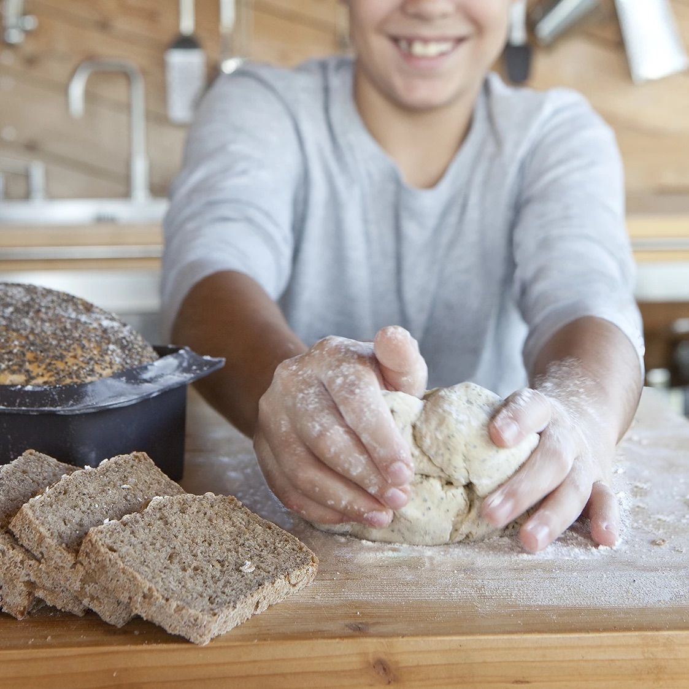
### Which has the larger depth value, the gray long-sleeve shirt or the ball of bread dough? Answer in a sentence.
The farther one is the gray long-sleeve shirt.

